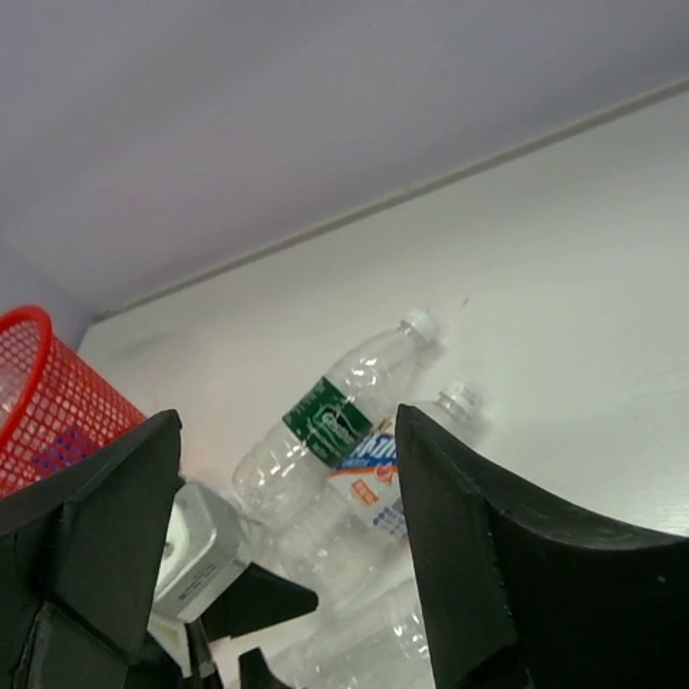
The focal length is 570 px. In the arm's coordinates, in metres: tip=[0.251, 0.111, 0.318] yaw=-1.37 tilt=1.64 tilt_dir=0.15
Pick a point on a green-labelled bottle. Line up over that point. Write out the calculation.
Green-labelled bottle: pixel (333, 416)
Going straight down, the gripper lands at: (592, 679)
Gap right in the image ≈ -0.127 m
Gap up in the image ≈ 0.205 m
Image right, in the arm's axes = (cos(yaw), sin(yaw)) = (cos(-1.37), sin(-1.37)) = (0.199, -0.980)
Image up, in the arm's axes = (-sin(yaw), cos(yaw)) = (0.980, 0.199)
Move = gap right · image right + gap up · image up = -0.127 · (0.199, -0.980) + 0.205 · (0.980, 0.199) = (0.176, 0.165) m
Goal = tip + move = (0.251, 0.111) + (0.176, 0.165) = (0.427, 0.276) m
Length of the move = √(0.176² + 0.165²) = 0.241 m
Lined up to begin with (within 0.02 m)? 0.241 ≥ 0.02, so no
